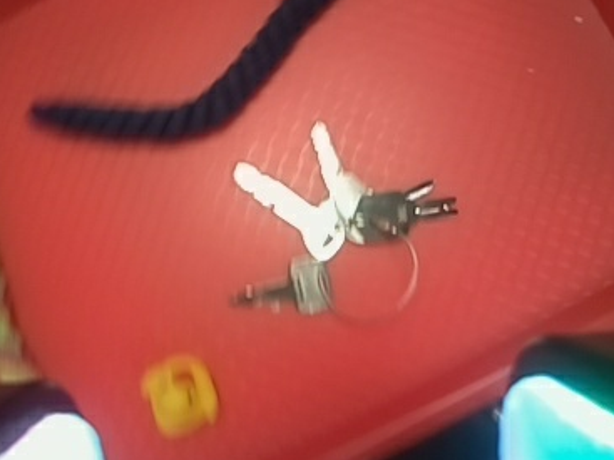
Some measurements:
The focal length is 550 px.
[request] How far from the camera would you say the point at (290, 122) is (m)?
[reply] 0.277 m
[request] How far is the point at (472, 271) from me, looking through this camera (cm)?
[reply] 26.6 cm
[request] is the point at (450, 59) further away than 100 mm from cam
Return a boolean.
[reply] True
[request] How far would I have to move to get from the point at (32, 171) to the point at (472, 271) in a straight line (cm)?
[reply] 23.0 cm
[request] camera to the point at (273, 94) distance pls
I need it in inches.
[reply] 11.0 in
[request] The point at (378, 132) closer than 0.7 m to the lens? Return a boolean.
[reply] True
